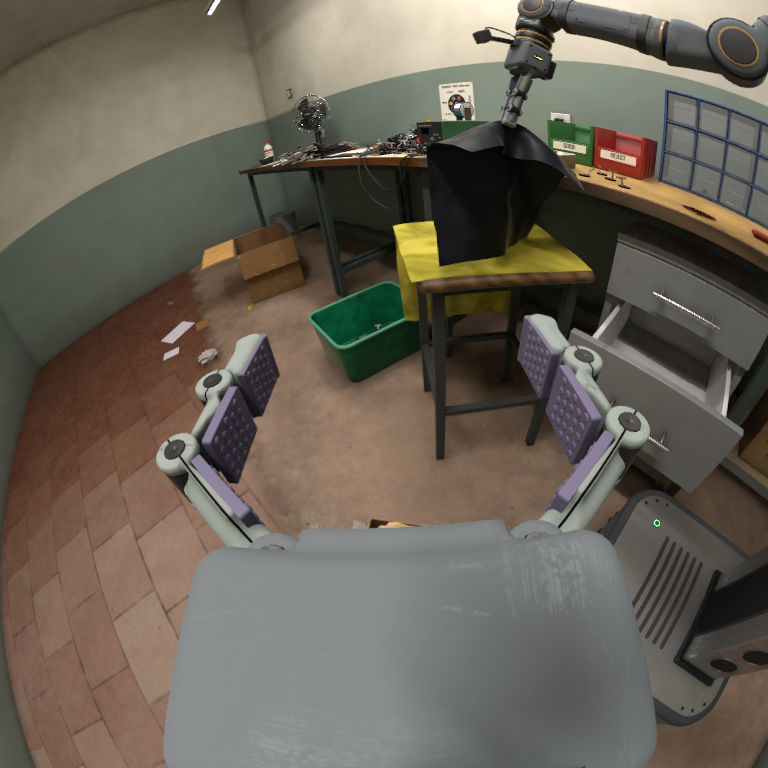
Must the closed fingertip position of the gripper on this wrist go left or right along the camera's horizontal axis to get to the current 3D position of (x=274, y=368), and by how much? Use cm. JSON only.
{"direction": "left", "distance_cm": 5.3}

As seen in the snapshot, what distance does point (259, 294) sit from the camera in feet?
6.150

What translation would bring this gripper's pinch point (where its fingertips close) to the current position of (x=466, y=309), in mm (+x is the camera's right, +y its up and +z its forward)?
(255, 218, 887)

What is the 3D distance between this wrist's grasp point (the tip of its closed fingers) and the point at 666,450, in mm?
614

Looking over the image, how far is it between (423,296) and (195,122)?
290.2 cm

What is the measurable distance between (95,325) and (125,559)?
8.540 ft

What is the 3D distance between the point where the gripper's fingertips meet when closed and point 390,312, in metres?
1.410

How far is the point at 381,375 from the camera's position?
129.8 centimetres

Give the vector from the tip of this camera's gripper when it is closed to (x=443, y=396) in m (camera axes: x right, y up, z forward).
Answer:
(0.137, -0.047, 0.660)

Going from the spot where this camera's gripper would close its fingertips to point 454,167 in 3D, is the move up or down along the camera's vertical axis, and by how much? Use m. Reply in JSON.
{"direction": "up", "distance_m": 0.352}

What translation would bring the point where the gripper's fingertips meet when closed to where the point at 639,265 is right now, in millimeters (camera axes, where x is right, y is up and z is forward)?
(548, 240, 414)

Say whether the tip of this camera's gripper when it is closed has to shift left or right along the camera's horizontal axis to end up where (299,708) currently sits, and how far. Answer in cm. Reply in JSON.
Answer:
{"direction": "left", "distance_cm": 1.6}

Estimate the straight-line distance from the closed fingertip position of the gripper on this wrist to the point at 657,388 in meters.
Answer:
0.583

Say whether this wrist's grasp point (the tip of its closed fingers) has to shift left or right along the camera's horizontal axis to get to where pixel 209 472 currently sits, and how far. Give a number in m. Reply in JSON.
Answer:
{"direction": "left", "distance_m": 0.052}

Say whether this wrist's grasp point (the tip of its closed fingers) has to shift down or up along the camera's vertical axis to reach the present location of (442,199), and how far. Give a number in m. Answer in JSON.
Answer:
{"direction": "up", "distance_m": 0.304}

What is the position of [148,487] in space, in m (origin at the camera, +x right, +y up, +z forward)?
(-0.891, -0.391, 1.020)

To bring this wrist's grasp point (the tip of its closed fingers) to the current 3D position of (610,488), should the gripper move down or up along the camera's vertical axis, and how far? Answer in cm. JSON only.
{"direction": "down", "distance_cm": 4.5}

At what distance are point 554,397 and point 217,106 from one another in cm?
349.6

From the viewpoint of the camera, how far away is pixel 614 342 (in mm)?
775

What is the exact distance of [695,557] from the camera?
415mm
